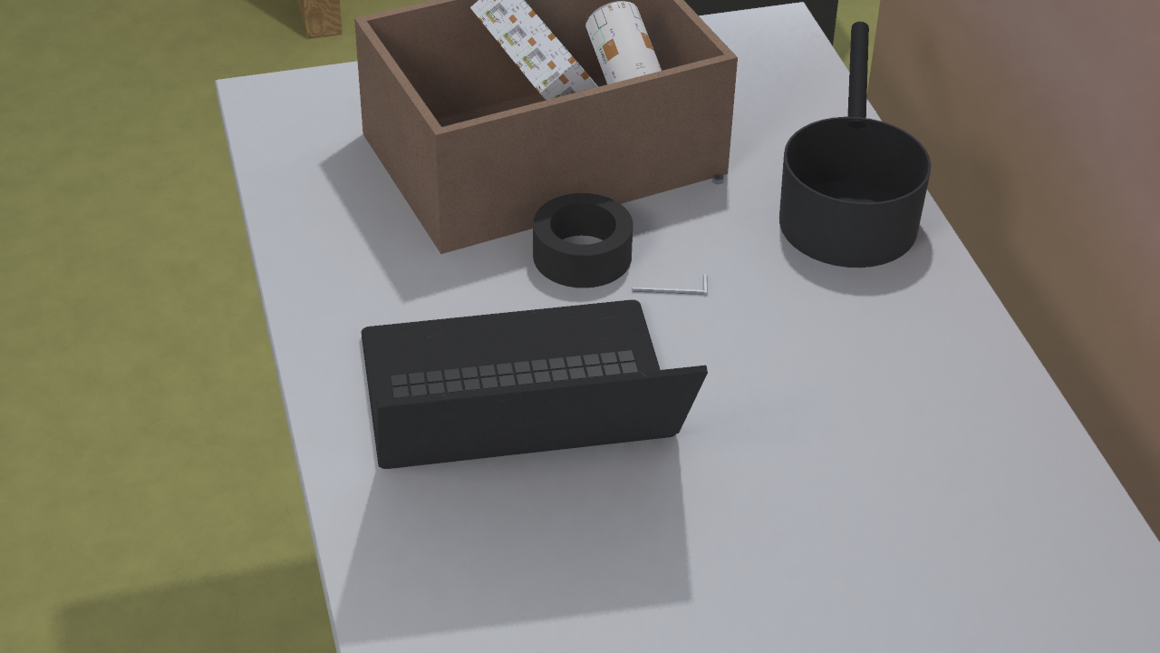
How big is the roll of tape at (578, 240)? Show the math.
Real size ≈ 11.2 cm
Edges: (533, 240), (632, 240)
Size in pixels = 632 − 533 = 99 px
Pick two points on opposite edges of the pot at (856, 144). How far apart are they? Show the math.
Real size ≈ 16.2 cm
Edges: (794, 132), (930, 160)
Size in pixels = √((930 − 794)² + (160 − 132)²) = 139 px
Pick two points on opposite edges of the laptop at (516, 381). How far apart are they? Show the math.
Real size ≈ 31.1 cm
Edges: (370, 398), (658, 366)
Size in pixels = √((658 − 370)² + (398 − 366)²) = 290 px
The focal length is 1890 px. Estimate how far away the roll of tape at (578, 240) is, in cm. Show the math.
Depth = focal length × real size / size in pixels = 1890 × 11.2 / 99 = 213.8 cm
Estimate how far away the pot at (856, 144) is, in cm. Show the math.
Depth = focal length × real size / size in pixels = 1890 × 16.2 / 139 = 220.3 cm
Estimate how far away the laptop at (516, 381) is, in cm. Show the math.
Depth = focal length × real size / size in pixels = 1890 × 31.1 / 290 = 202.7 cm
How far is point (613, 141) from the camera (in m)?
2.204
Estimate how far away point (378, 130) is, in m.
2.297
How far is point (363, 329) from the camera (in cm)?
207.6
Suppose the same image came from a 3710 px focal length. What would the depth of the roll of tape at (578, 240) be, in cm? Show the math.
Depth = focal length × real size / size in pixels = 3710 × 11.2 / 99 = 419.7 cm
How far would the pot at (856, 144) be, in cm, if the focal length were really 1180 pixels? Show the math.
Depth = focal length × real size / size in pixels = 1180 × 16.2 / 139 = 137.5 cm
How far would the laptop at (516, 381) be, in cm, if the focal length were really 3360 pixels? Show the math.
Depth = focal length × real size / size in pixels = 3360 × 31.1 / 290 = 360.3 cm
